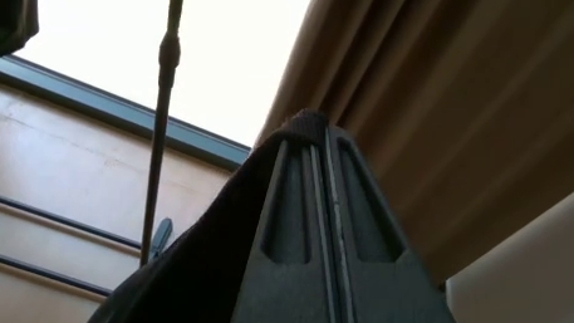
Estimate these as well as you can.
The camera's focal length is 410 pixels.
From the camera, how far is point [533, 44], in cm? 83
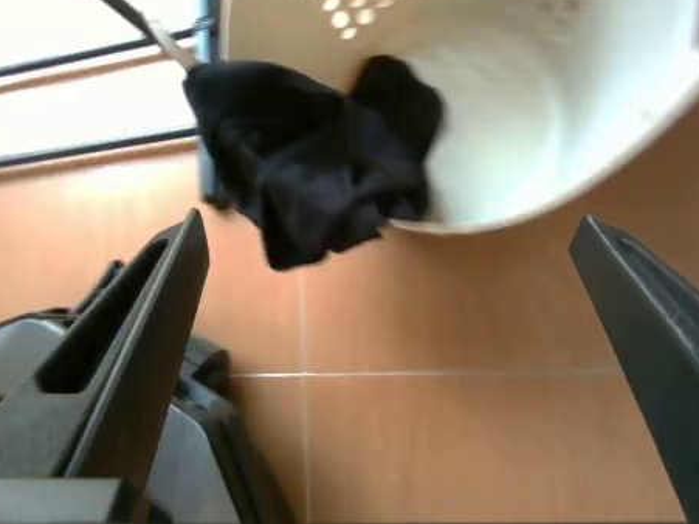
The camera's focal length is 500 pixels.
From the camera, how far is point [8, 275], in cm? 82
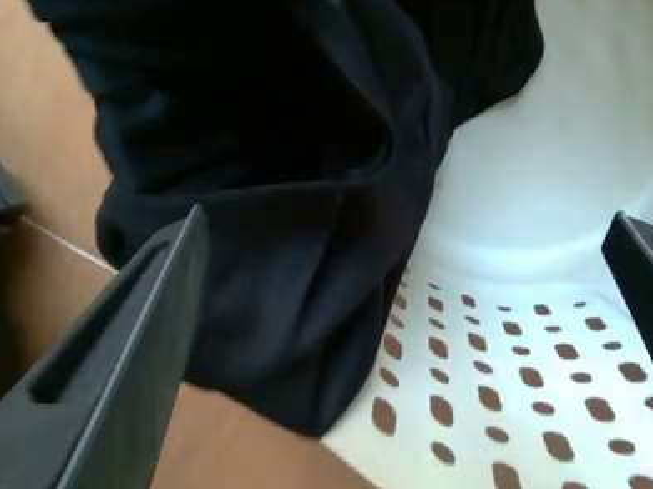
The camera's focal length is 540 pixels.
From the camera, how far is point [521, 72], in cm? 43
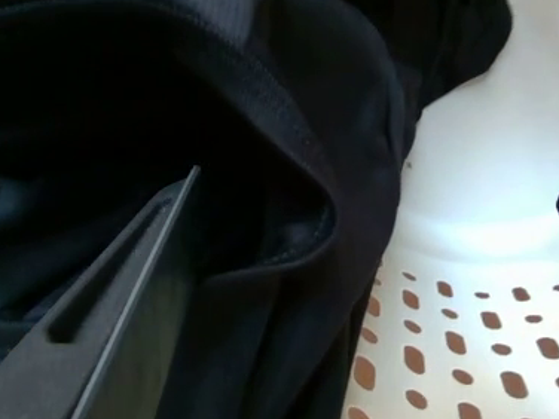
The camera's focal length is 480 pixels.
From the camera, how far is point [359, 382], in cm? 24
